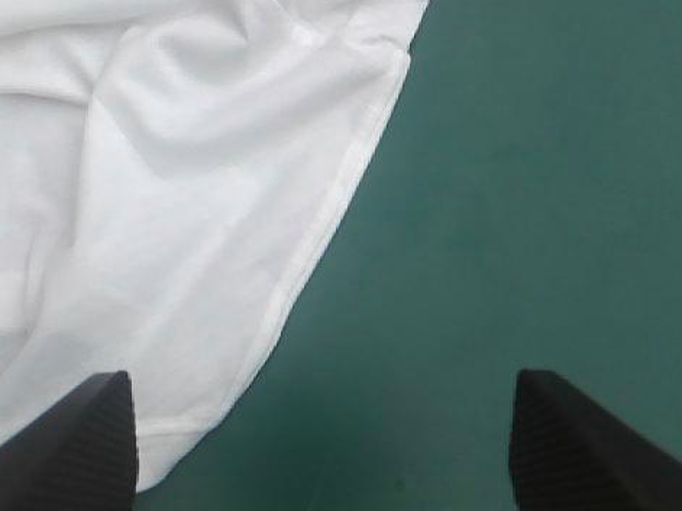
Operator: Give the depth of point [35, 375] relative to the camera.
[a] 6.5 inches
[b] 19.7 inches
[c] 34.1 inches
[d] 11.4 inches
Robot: [d]
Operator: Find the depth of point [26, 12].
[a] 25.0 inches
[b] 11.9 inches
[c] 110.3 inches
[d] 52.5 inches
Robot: [b]
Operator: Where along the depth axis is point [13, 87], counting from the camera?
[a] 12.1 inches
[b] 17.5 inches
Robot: [a]
